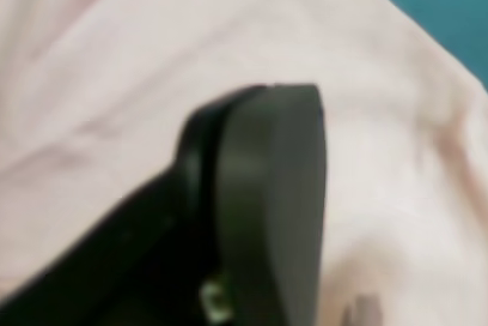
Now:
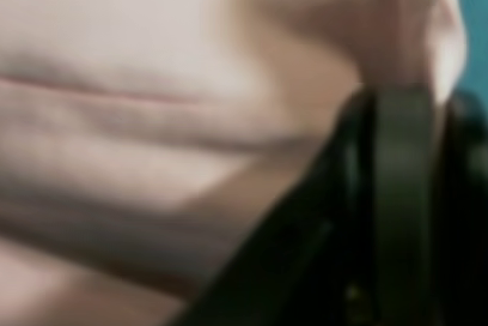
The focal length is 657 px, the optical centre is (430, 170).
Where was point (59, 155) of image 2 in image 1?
out of view
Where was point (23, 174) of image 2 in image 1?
out of view
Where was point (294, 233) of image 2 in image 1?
on the gripper
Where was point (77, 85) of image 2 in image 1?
out of view
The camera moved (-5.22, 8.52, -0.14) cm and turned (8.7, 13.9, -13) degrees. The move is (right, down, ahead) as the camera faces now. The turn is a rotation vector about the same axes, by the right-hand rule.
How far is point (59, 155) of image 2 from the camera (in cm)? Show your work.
Match in image 1: out of view, so can't triangulate
Estimated depth ≈ 12.6 cm
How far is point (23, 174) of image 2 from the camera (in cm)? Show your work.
Match in image 1: out of view, so can't triangulate
Estimated depth ≈ 12.6 cm
